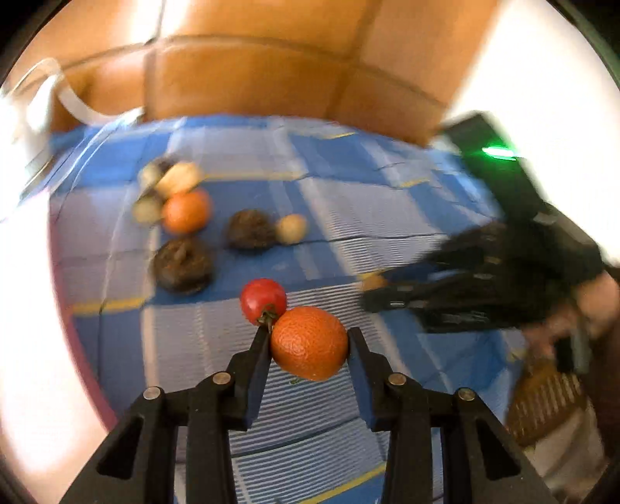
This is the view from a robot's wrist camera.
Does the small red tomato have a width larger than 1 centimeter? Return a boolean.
True
